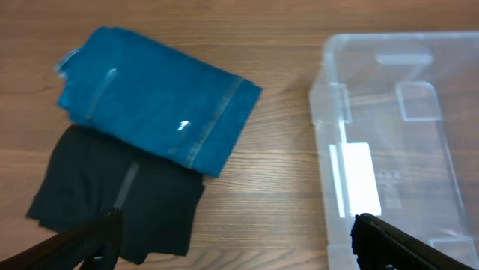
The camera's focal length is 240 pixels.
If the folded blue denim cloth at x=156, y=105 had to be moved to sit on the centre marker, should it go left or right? right
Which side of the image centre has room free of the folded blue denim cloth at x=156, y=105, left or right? right
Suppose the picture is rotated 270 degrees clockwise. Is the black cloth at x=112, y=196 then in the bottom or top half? bottom
